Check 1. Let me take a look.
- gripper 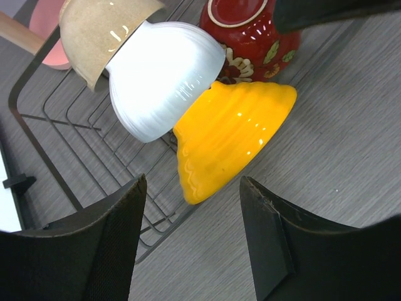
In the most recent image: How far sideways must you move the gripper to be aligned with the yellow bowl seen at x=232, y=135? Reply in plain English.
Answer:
The lateral offset of the yellow bowl seen at x=232, y=135 from the gripper fingertips is 1.0 inches to the right.
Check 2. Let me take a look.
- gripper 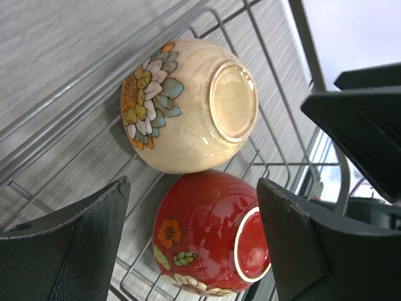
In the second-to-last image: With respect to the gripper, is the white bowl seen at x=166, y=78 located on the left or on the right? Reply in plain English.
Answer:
Measured against the claw, the white bowl seen at x=166, y=78 lies left.
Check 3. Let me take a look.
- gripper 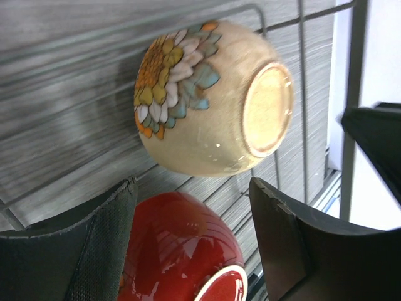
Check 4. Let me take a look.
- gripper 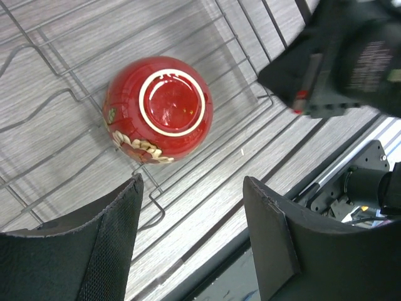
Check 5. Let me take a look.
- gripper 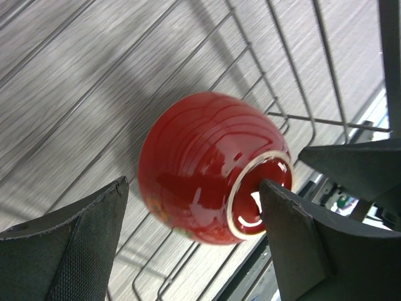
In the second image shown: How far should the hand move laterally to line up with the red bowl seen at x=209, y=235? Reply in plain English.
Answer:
For the fingers to line up with the red bowl seen at x=209, y=235, the hand should shift 0.4 inches to the right.
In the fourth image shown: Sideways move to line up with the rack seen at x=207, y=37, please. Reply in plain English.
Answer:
The lateral offset of the rack seen at x=207, y=37 from the gripper fingertips is 0.5 inches to the right.
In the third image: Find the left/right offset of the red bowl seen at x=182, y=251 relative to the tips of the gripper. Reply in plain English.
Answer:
The arm's lateral step to align the jaws with the red bowl seen at x=182, y=251 is 0.3 inches to the left.
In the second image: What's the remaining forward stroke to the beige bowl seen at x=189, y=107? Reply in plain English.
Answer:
Along where the gripper points, the separation between its tips and the beige bowl seen at x=189, y=107 is 1.5 inches.
